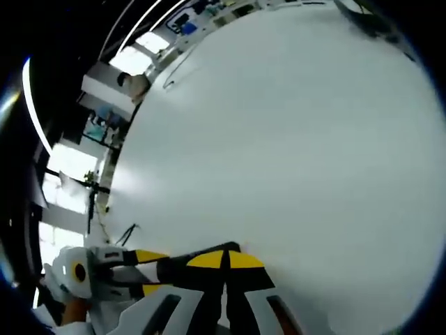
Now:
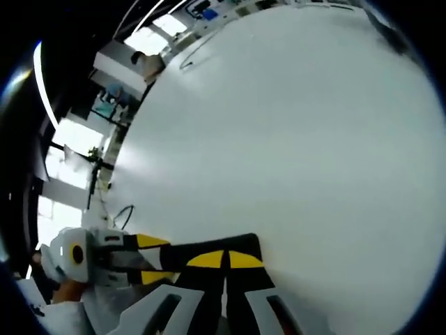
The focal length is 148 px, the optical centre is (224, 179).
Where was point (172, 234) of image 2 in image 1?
[170, 249]
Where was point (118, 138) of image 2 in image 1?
[112, 161]
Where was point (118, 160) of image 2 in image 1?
[114, 182]
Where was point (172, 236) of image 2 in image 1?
[170, 250]
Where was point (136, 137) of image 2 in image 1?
[128, 157]
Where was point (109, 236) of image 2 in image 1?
[109, 252]
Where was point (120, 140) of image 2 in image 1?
[113, 163]
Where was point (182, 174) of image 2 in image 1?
[174, 189]
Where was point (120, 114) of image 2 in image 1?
[111, 136]
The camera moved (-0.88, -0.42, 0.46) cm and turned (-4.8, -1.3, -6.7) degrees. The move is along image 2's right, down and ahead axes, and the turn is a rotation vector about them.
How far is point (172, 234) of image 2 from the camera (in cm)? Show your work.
Match in image 1: (170, 249)
Lens distortion: too large to triangulate
Estimated depth ~ 20.0 cm
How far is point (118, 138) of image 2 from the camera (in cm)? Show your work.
Match in image 1: (112, 161)
Lens distortion: too large to triangulate
Estimated depth ~ 172.6 cm
